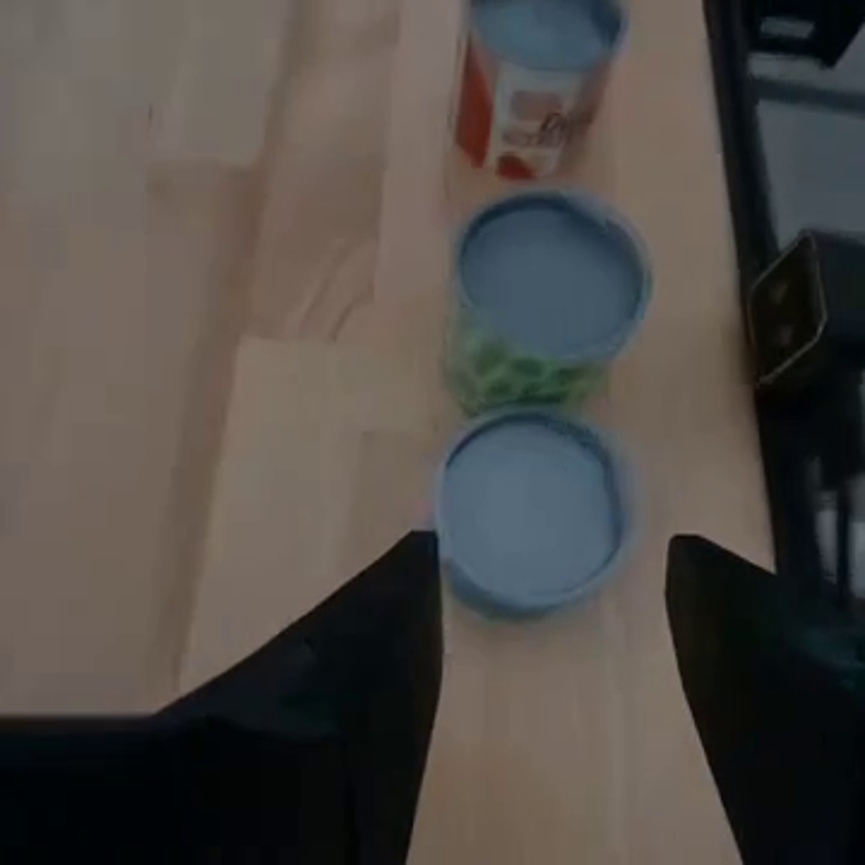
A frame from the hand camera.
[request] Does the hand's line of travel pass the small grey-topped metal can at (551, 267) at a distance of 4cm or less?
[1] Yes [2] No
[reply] 1
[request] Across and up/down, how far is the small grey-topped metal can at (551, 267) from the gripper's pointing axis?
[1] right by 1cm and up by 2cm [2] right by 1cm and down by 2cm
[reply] 1
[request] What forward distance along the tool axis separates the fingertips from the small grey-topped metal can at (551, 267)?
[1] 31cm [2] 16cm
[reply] 2
